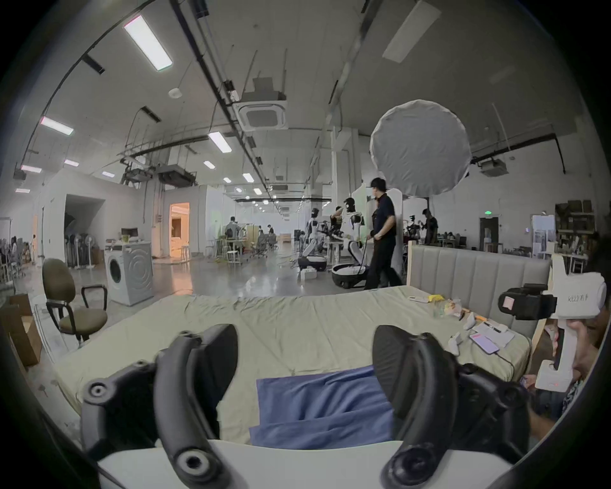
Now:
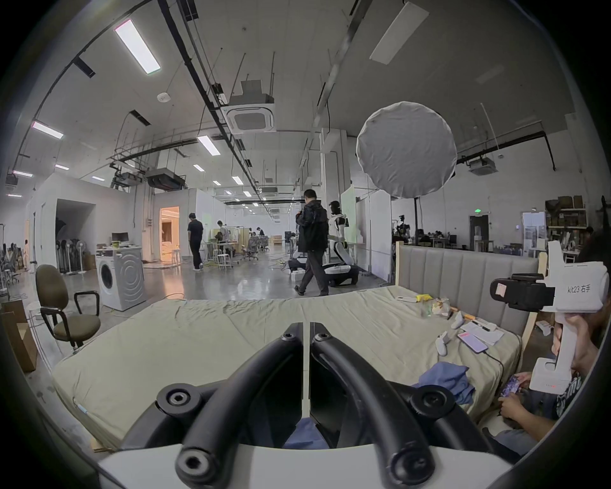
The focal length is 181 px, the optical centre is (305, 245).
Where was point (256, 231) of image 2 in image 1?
[265, 229]
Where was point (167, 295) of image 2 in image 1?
[176, 291]
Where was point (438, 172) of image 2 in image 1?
[452, 172]
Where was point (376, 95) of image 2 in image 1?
[388, 93]
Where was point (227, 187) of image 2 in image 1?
[238, 184]
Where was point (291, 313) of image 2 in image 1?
[303, 310]
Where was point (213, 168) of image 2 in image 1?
[224, 165]
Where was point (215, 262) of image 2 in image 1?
[224, 259]
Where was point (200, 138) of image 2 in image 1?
[211, 134]
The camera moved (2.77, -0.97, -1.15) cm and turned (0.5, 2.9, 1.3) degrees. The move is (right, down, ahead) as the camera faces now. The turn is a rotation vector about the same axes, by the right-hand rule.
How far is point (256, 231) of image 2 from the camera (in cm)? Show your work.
In image 1: (265, 229)
Lens distortion: small
Corrected for the turn = (265, 229) rotated by (-0.5, -2.9, -1.3) degrees = (255, 231)
Disparity in x = 255 - 256 = -1 px, too small to triangulate
Depth by eye: about 739.6 cm
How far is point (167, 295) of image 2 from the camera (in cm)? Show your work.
In image 1: (176, 291)
Lens distortion: too large to triangulate
Depth by eye: about 249.5 cm
